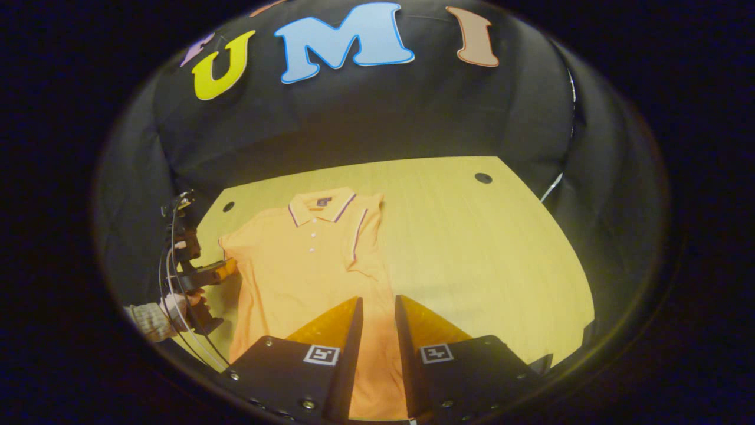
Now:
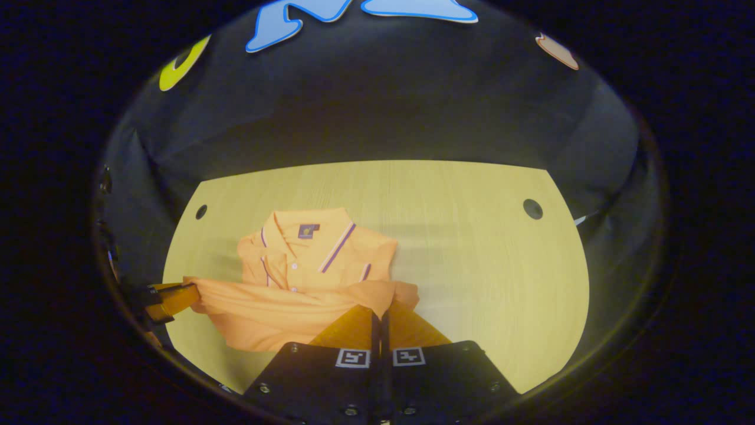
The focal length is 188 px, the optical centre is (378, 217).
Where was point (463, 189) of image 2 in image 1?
[428, 172]
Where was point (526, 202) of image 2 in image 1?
[477, 174]
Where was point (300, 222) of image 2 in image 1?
[317, 197]
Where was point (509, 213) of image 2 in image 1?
[468, 186]
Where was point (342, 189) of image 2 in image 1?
[345, 180]
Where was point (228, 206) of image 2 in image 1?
[253, 202]
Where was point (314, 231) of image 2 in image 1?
[328, 201]
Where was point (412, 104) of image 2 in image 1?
[385, 121]
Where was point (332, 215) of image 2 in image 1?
[340, 191]
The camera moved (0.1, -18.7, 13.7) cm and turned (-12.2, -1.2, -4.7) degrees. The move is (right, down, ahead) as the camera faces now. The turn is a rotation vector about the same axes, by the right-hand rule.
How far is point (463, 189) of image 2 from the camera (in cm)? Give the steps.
In image 1: (428, 172)
Lens distortion: too large to triangulate
Depth: about 36.5 cm
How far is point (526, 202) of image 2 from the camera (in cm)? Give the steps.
In image 1: (477, 174)
Lens distortion: too large to triangulate
Depth: about 33.0 cm
